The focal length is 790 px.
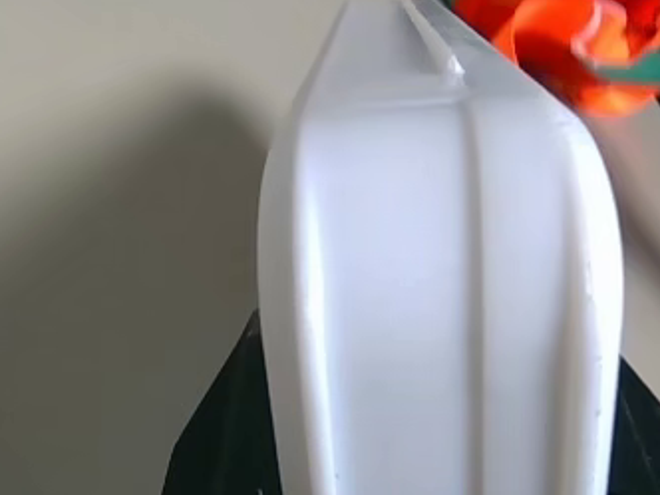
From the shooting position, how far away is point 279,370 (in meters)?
0.069

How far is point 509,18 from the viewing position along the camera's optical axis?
1.486 ft

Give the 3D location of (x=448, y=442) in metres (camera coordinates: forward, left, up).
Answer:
(0.068, -0.011, -0.017)

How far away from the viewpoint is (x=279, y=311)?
0.069 metres

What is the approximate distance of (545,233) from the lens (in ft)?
0.218

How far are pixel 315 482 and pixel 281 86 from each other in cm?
25.8

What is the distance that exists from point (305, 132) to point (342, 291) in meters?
0.015

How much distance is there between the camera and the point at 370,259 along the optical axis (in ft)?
0.220

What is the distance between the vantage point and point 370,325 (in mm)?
67

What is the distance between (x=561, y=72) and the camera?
473 millimetres

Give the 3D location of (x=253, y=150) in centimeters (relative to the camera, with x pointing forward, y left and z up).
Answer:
(27.8, 2.6, 3.4)

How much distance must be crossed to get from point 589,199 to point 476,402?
20 millimetres

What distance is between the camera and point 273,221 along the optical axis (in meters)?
0.070

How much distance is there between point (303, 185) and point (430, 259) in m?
0.013

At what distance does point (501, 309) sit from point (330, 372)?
1.6 cm

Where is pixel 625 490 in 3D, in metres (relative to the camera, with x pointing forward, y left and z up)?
(0.074, -0.029, -0.024)

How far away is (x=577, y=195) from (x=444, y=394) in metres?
0.021

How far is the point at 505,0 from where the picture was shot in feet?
1.487
